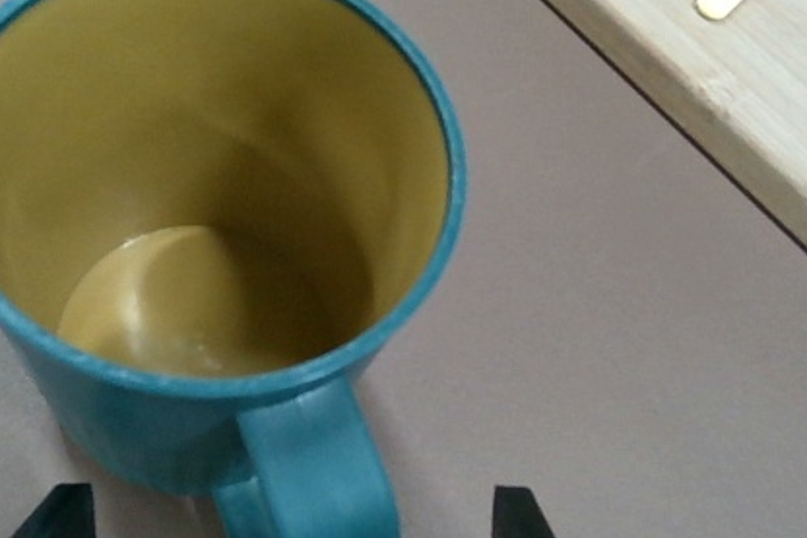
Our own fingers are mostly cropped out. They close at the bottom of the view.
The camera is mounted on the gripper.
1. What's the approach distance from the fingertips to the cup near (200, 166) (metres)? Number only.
0.029
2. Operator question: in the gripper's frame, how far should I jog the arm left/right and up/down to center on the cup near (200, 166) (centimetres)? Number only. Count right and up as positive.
(-2.4, 8.1)
